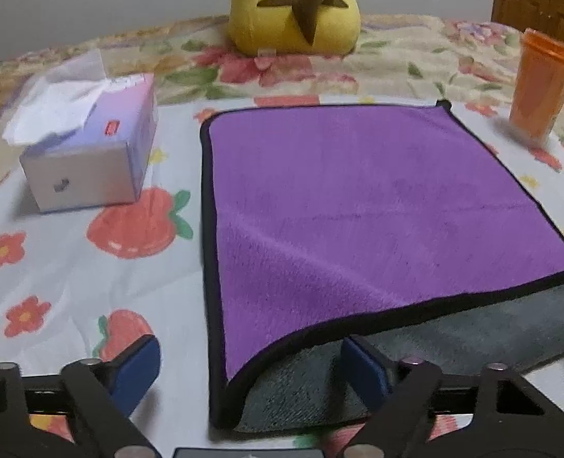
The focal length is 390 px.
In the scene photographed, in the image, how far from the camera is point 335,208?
28.0 centimetres

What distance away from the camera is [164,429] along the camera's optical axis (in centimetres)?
15.8

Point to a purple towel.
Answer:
(358, 210)

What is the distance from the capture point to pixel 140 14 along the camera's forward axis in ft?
4.467

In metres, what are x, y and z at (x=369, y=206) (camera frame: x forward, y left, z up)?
(0.284, -0.066, 0.017)

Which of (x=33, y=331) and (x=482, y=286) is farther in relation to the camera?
(x=482, y=286)

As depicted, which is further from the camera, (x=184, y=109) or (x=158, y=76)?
(x=158, y=76)

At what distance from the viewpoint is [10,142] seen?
227 mm

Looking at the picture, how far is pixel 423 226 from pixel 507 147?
0.220 metres

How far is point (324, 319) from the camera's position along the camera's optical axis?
0.672 ft

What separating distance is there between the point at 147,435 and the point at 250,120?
310mm

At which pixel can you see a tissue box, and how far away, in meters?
(93, 153), 0.252 meters

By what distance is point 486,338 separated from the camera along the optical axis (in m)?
0.183

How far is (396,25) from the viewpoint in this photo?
2.687 feet

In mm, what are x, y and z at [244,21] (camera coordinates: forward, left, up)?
(588, 58, 353)

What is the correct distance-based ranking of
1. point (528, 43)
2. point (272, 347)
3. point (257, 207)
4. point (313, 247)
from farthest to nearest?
1. point (528, 43)
2. point (257, 207)
3. point (313, 247)
4. point (272, 347)

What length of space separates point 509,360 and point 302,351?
0.395 ft

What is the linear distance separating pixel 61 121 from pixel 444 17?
6.213ft

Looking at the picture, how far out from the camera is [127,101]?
0.300 m
